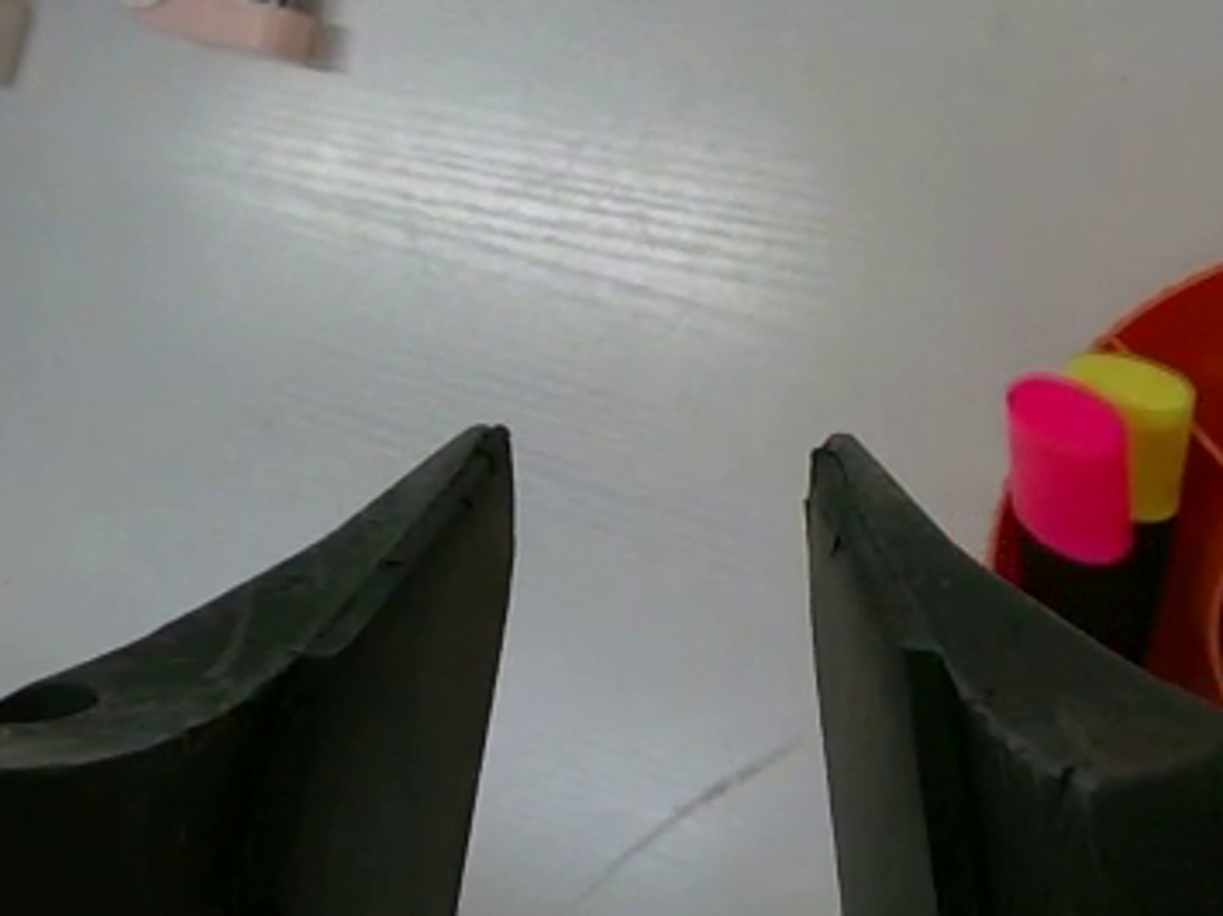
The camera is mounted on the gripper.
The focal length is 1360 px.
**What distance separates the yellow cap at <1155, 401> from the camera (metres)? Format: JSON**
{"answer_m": 0.259}

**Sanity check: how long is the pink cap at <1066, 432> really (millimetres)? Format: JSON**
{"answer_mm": 36}

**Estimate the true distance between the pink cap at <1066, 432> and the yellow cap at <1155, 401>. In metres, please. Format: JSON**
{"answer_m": 0.020}

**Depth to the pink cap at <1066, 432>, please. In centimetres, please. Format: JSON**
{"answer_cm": 25.4}

